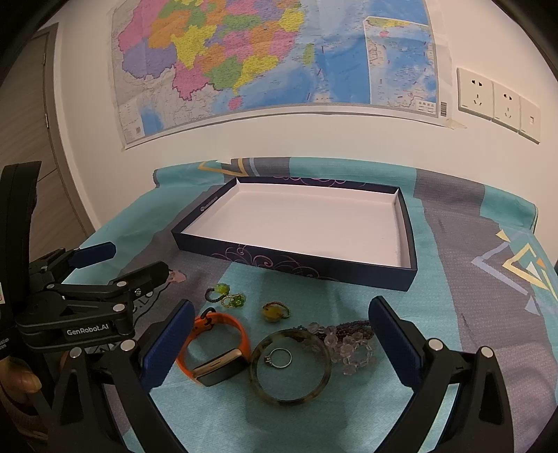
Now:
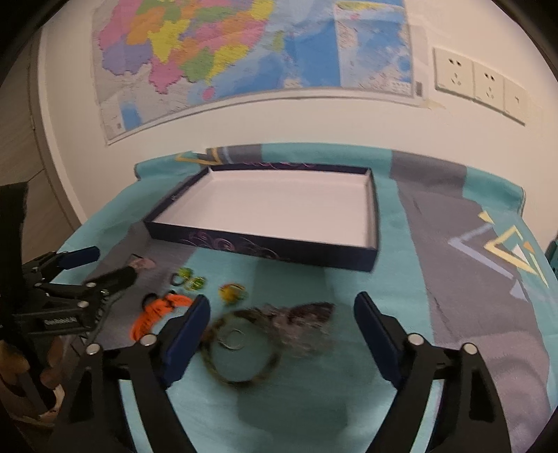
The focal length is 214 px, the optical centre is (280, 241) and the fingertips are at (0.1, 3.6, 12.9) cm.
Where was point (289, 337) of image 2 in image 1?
[339, 355]
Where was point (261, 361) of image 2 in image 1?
[310, 380]
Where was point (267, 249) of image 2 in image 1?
[309, 268]
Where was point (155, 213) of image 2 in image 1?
[184, 224]
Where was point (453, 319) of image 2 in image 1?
[478, 333]
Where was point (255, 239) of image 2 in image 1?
[295, 257]
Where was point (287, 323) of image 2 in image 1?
[337, 342]
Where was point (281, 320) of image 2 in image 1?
[331, 338]
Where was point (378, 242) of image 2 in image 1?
[416, 263]
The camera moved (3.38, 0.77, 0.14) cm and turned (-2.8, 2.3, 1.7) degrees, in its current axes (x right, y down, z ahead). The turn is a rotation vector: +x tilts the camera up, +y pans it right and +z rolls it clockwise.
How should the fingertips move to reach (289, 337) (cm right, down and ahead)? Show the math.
Same point in image 1: (339, 355)
Lens distortion: too large to triangulate
Depth ≈ 13.9 cm
Right of the camera ≈ 0.6 cm
Down from the camera ≈ 6.8 cm
From the fingertips = (right, down, depth) − fingertips = (0.6, 6.8, 13.9) − (0.1, 3.6, 12.9) = (0.5, 3.2, 1.0) cm
Between the fingers? no
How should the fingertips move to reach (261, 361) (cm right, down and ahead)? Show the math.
Same point in image 1: (310, 380)
Lens distortion: too large to triangulate
Depth ≈ 14.2 cm
Right of the camera ≈ -1.4 cm
Down from the camera ≈ 9.0 cm
From the fingertips = (right, down, depth) − fingertips = (-1.4, 9.0, 14.2) − (0.1, 3.6, 12.9) = (-1.5, 5.4, 1.3) cm
Between the fingers? no
